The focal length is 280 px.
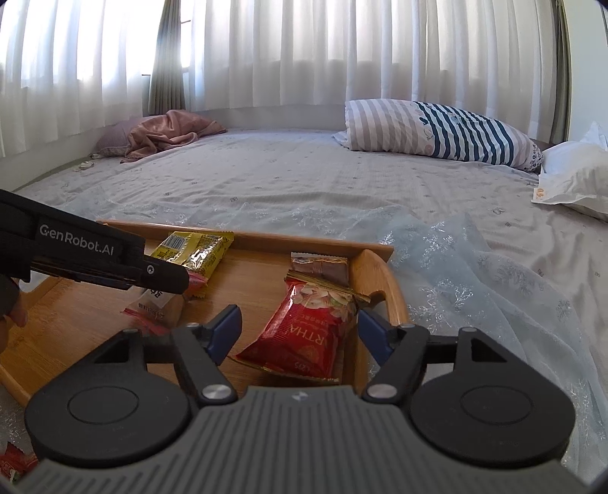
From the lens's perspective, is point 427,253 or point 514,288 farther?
point 427,253

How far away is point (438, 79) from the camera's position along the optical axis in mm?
1171

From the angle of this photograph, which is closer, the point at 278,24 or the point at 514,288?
the point at 514,288

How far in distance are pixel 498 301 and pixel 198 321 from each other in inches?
9.67

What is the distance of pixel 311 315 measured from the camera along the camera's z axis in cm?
15.9

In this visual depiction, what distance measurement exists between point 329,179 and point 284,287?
0.38 meters

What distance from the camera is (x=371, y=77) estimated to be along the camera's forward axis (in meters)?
1.26

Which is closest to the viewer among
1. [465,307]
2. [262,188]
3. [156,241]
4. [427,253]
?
[465,307]

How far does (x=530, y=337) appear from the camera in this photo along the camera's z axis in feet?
0.53

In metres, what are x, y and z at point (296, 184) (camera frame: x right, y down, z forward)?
(-0.010, -0.111, 0.537)

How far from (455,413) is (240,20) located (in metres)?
1.80

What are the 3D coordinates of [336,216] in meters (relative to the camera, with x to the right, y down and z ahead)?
(0.047, -0.034, 0.379)

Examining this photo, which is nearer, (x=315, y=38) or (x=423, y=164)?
(x=423, y=164)

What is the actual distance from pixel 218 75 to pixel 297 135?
0.68 metres

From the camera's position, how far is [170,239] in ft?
0.85

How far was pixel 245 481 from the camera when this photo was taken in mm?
32

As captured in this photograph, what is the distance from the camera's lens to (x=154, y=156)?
0.84 meters

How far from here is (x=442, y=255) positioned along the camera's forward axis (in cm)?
24.9

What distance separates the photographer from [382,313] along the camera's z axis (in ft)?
0.62

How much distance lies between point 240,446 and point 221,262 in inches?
9.38

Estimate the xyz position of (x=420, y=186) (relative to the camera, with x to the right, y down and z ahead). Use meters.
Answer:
(0.258, -0.120, 0.566)

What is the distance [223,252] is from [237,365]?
0.13 meters

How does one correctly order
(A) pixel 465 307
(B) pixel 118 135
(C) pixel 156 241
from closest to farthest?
(A) pixel 465 307, (C) pixel 156 241, (B) pixel 118 135
